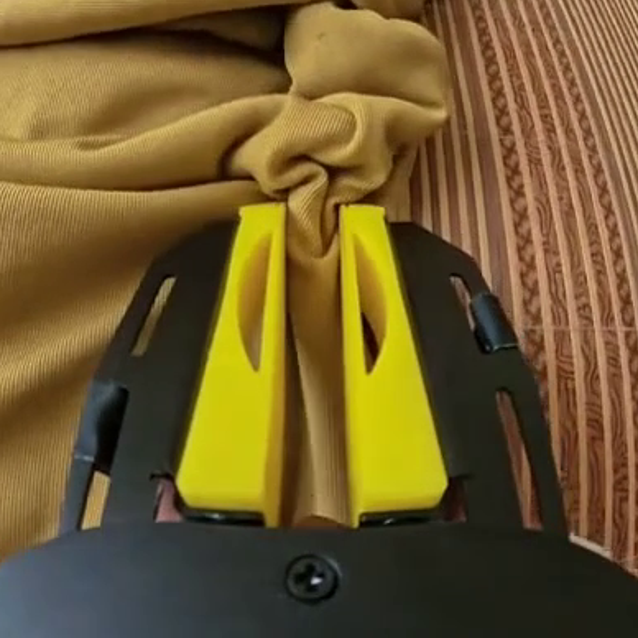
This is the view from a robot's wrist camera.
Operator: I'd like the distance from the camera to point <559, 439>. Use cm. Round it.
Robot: ~17 centimeters
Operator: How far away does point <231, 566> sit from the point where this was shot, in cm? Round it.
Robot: ~5 centimeters
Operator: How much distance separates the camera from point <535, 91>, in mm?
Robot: ~207 millimeters
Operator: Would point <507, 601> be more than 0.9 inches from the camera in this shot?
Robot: yes
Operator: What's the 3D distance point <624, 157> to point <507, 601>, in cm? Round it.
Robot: ~25 centimeters
